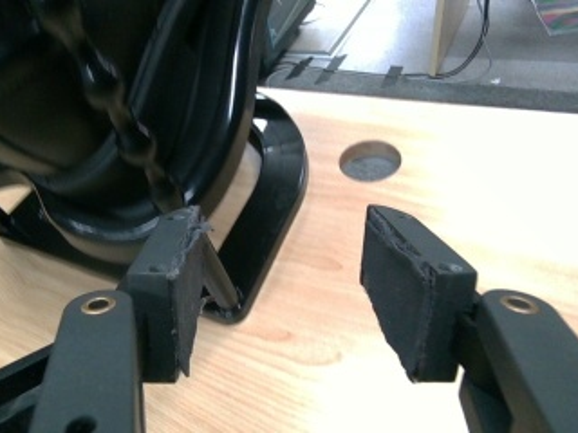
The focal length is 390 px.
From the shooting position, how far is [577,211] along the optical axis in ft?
0.891

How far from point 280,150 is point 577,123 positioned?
228 millimetres

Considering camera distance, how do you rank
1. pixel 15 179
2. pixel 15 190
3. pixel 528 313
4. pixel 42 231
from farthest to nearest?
pixel 15 190
pixel 42 231
pixel 15 179
pixel 528 313

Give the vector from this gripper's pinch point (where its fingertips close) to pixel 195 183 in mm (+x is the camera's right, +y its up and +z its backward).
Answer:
(-42, 22, -71)

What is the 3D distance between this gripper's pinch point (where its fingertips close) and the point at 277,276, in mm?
167

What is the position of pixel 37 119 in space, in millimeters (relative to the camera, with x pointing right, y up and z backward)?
(-102, 39, -149)

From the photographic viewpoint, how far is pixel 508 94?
1.347 m

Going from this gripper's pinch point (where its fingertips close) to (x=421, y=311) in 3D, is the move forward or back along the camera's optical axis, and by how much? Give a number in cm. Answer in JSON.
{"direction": "back", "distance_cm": 3.5}

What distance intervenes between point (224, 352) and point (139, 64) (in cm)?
17.5

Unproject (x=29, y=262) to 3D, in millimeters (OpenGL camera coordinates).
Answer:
(-229, -41, -326)

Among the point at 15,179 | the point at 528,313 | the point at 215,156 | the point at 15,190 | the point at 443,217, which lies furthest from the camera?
the point at 15,190

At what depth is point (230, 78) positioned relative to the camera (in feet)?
0.645

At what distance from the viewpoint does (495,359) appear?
0.209 ft

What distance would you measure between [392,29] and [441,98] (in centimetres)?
53.5

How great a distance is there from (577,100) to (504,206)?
1.281 m

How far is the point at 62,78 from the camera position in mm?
146

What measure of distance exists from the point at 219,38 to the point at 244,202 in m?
0.147

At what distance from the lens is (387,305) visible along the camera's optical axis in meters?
0.094

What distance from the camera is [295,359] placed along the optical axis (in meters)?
0.237

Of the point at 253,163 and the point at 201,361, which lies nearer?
the point at 201,361

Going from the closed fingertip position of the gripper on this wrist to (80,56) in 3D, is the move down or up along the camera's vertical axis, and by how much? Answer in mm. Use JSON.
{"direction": "up", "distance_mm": 59}

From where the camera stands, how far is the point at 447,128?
0.342 m

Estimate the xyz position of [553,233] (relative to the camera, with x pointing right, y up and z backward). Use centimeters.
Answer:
(16.7, -1.1, -26.4)

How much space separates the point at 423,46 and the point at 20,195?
5.290ft

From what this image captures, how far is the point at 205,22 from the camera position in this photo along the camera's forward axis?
0.206m

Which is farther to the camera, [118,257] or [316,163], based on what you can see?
[316,163]

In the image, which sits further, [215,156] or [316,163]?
[316,163]
